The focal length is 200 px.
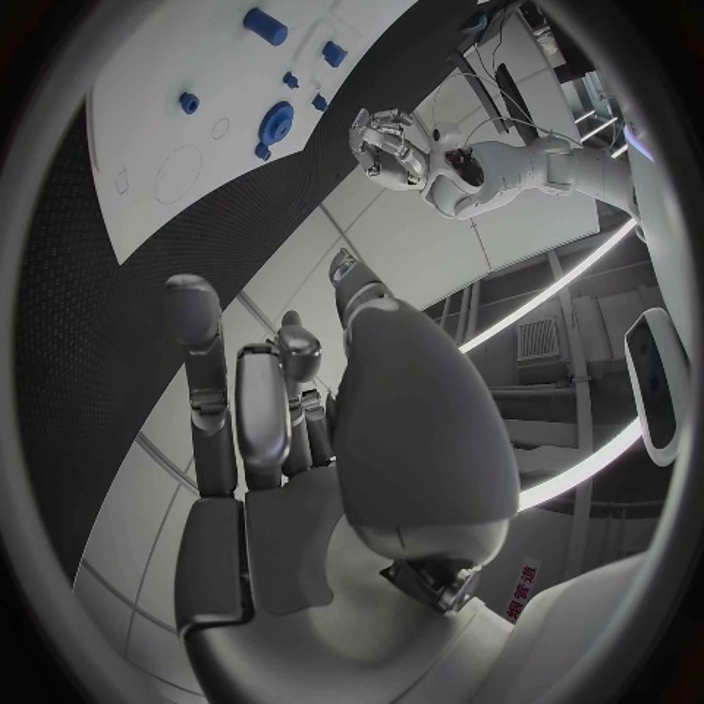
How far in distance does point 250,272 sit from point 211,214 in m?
0.584

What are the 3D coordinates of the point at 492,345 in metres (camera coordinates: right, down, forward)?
(2.288, -0.088, 2.643)

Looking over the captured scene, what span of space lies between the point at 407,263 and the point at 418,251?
5.49 inches

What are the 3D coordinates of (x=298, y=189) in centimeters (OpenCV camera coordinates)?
(-16.4, -44.3, 57.8)

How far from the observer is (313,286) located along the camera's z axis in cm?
145.3

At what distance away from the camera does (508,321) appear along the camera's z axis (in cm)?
165.7

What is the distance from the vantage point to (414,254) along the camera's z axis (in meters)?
1.617

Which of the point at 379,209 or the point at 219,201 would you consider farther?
the point at 379,209

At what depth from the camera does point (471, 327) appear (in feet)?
10.492

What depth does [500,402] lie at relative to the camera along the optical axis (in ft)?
7.345

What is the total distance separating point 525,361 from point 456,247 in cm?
183.8

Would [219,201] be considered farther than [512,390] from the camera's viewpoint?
No

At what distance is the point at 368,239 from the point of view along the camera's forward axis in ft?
5.619

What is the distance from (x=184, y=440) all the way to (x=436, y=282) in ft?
7.434

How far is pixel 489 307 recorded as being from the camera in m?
3.588

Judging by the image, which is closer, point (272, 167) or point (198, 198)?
point (198, 198)

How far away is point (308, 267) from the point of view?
1.481 meters
